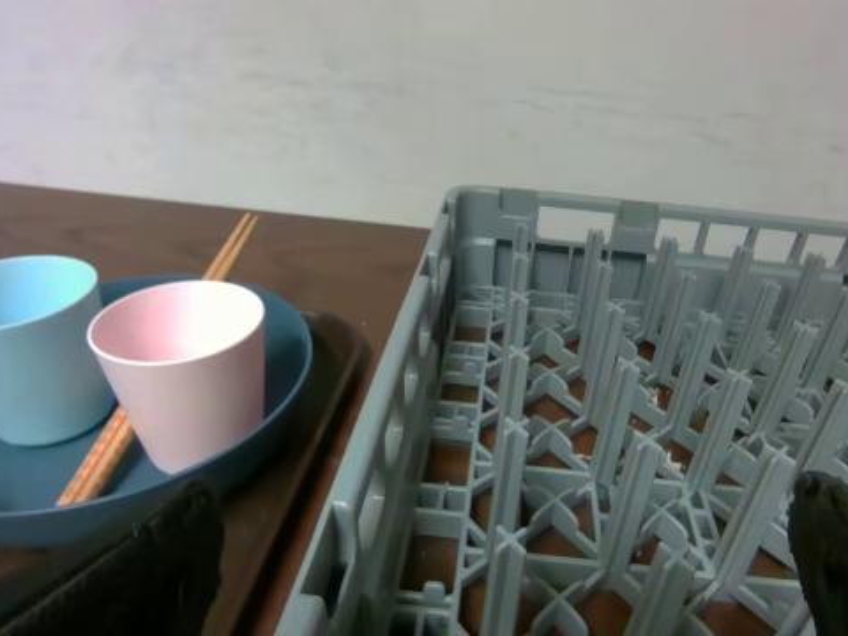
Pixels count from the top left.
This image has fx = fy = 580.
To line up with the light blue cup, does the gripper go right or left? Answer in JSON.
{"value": "left"}
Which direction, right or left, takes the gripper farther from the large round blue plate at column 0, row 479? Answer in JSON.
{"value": "right"}
